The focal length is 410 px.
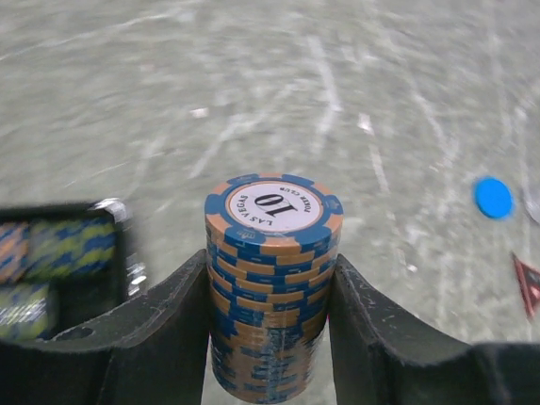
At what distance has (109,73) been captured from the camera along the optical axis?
39.4 cm

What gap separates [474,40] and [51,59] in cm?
51.0

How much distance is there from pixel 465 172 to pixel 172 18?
362 mm

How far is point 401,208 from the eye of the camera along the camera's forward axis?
41.7 cm

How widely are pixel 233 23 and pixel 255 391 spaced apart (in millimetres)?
412

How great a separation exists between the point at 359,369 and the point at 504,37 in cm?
62.9

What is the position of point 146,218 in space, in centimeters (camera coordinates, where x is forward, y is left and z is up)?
(35.3, 10.5, -1.4)

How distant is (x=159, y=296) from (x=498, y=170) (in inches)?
18.76

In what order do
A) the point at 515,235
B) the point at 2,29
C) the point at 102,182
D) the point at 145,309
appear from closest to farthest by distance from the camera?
the point at 145,309 < the point at 102,182 < the point at 2,29 < the point at 515,235

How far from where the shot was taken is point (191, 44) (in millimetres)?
428

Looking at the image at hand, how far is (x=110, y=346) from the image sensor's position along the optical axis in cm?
6.4

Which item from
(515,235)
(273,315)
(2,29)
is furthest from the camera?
(515,235)

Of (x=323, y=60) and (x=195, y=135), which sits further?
(x=323, y=60)

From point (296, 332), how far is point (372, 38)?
45.9cm

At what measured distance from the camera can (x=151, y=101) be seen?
0.39 meters

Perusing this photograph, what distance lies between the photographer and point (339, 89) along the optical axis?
453mm

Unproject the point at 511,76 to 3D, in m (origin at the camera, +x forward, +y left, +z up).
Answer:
(0.532, -0.326, 0.170)

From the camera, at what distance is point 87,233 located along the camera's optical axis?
0.30 m

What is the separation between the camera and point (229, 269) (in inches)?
4.33

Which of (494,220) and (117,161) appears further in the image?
(494,220)

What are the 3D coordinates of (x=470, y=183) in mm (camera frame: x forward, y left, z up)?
(450, -228, 22)

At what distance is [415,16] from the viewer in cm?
52.7
